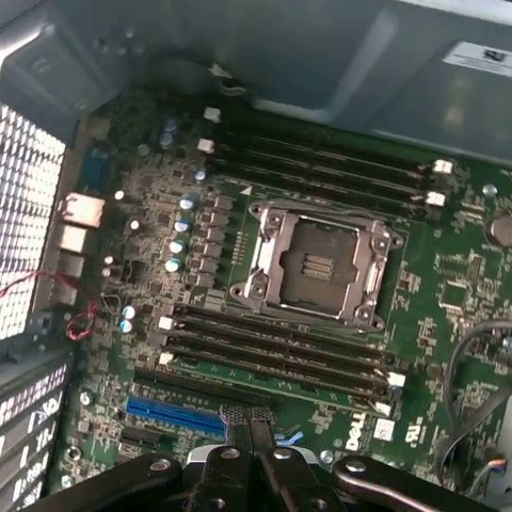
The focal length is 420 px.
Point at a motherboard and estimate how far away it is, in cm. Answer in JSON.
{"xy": [298, 269], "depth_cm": 27.5}
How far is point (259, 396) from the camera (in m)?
0.278
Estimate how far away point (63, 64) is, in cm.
17.9
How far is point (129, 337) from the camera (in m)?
0.281
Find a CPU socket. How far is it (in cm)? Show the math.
Pixel: (319, 260)
Edges: (254, 253), (382, 274)
Apparent size = √((382 − 254)² + (274 − 253)²) = 130 px
Actual size ≈ 8.4 cm
Depth = focal length × actual size ÷ apparent size = 420 × 8.4 ÷ 130 = 27.1 cm
